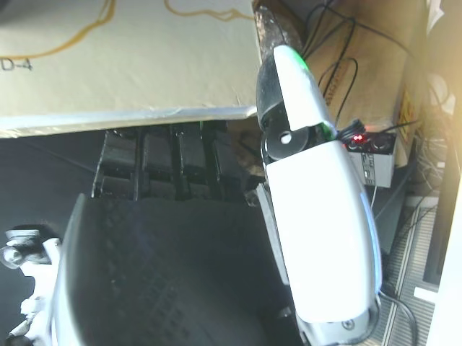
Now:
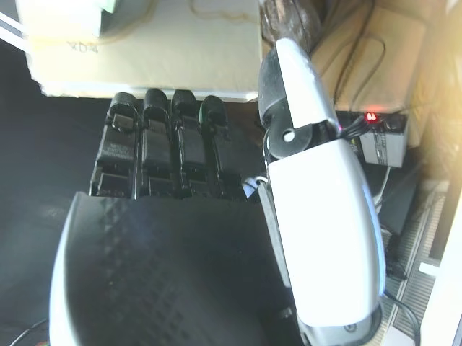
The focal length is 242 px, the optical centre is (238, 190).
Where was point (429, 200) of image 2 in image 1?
[414, 216]
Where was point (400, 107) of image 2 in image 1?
[387, 126]
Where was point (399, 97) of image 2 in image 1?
[386, 116]
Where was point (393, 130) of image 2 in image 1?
[380, 149]
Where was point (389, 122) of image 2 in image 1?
[376, 142]
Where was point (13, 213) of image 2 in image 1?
out of view
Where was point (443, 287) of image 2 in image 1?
[443, 317]
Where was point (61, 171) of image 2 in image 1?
[20, 197]
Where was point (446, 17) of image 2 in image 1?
[426, 37]
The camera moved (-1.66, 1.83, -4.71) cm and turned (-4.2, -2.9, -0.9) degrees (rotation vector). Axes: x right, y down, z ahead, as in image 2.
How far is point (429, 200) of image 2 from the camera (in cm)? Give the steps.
Same point in image 1: (414, 216)
Lens distortion: too large to triangulate
Estimated depth ≈ 194.6 cm
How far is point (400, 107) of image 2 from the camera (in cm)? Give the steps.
Same point in image 1: (387, 126)
Lens distortion: small
Without the rotation = (387, 126) rotated by (4.2, 2.9, 0.9) degrees = (409, 107)
Shift in x = 409 - 400 = 9 px, too small to triangulate
Estimated depth ≈ 50.3 cm
